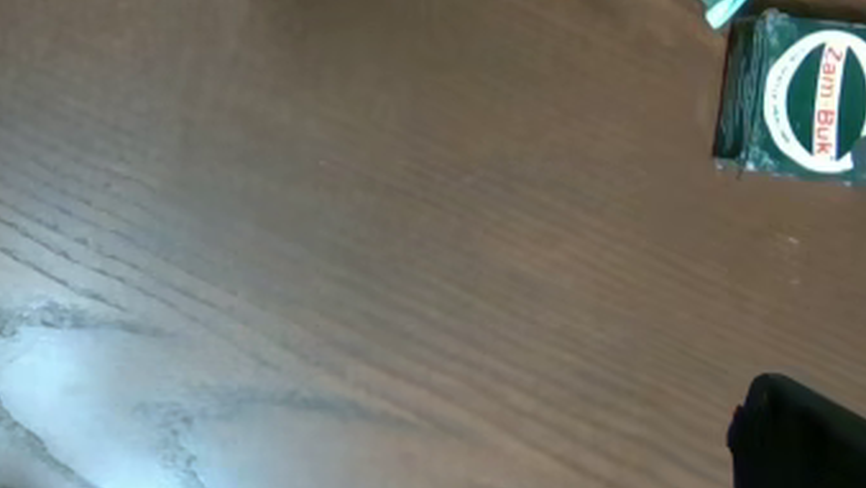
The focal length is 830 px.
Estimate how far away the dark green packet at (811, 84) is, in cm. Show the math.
True size ≈ 6.2 cm
Opposite edges: (798, 178), (820, 21)
Apparent size = √((820 − 798)² + (178 − 21)²) = 159 px
Depth = focal length × true size / apparent size = 830 × 6.2 / 159 = 32.4 cm
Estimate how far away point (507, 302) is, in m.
0.334
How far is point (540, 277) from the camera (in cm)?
33.5
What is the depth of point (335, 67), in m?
0.323
